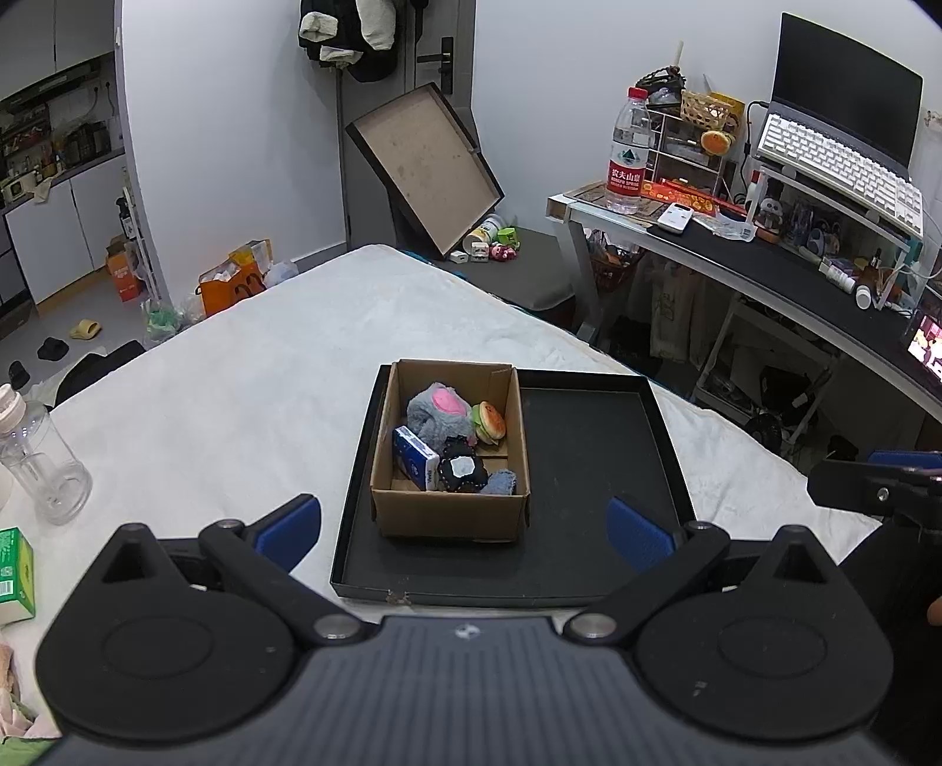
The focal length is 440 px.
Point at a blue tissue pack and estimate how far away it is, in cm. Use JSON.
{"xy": [417, 458], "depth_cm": 48.3}
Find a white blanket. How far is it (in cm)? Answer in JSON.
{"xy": [246, 410], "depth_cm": 61.3}
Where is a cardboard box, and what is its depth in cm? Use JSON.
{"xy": [404, 511], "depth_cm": 41.9}
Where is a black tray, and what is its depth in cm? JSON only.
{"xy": [596, 435], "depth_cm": 59.6}
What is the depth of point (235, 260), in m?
1.488
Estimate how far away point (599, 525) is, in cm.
49.0
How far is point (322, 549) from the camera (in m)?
0.456
